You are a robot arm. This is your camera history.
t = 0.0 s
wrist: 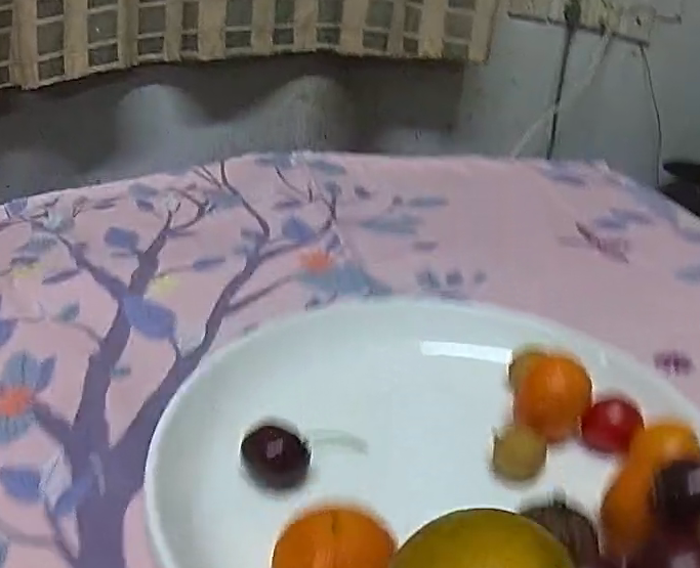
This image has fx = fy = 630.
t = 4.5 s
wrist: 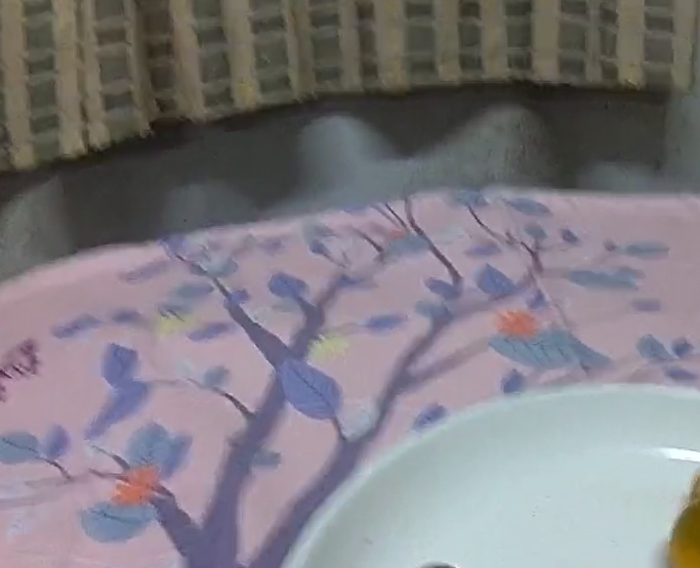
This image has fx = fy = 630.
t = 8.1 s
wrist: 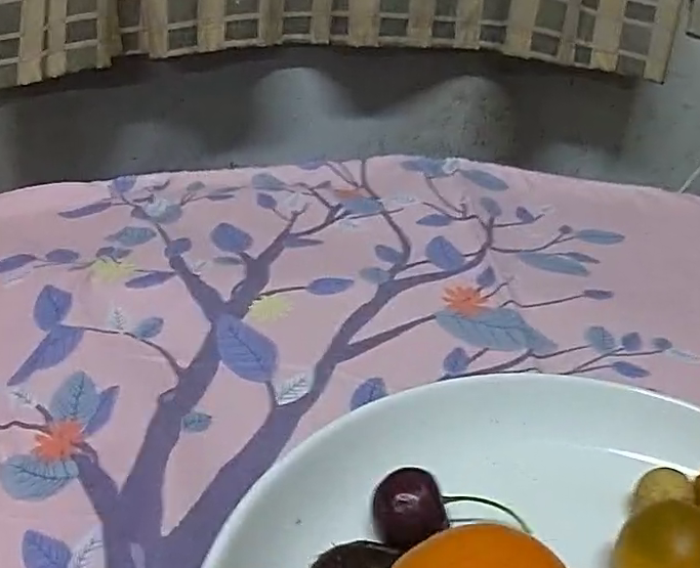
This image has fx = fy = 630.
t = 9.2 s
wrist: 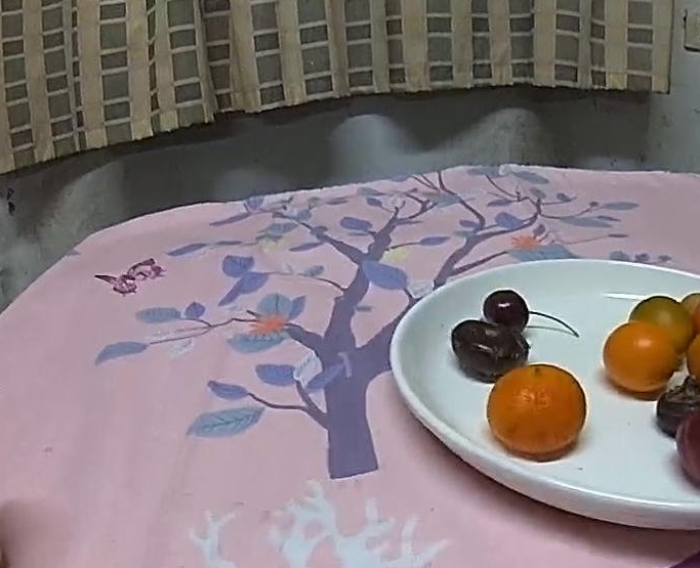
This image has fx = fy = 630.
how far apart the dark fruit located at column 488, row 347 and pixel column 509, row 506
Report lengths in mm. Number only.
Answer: 100
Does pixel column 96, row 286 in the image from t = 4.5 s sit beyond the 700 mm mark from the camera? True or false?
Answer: False.
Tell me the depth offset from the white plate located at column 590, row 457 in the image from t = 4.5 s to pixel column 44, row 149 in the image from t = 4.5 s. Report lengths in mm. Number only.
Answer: 605
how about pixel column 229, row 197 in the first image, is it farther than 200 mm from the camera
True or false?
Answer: True.
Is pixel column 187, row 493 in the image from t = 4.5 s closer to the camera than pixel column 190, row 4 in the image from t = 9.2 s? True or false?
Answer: True.
